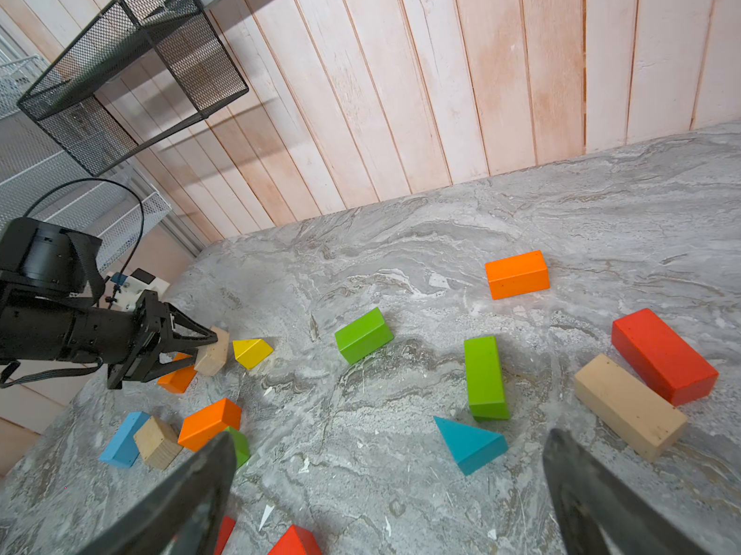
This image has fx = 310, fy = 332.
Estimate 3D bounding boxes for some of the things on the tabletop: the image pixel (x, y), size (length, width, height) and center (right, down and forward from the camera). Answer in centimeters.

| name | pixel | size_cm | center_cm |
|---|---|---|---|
| red block | [667, 364] | [5.9, 3.5, 3.1] | [21.6, 6.0, 22.5] |
| blue block | [472, 448] | [5.2, 2.7, 3.2] | [7.9, 12.9, 24.6] |
| green block | [486, 395] | [6.0, 2.9, 3.1] | [10.5, 8.6, 27.8] |
| orange block | [528, 272] | [5.9, 2.7, 3.0] | [16.1, 0.0, 33.5] |
| green block | [365, 336] | [6.0, 2.7, 3.1] | [-0.5, 6.8, 37.9] |

